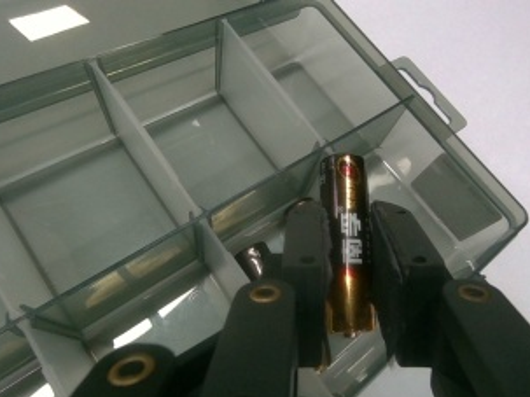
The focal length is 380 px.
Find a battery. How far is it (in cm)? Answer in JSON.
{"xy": [343, 195], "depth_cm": 9.0}
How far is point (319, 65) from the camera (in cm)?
18.4
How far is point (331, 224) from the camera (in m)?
0.091
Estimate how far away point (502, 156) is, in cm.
20.6
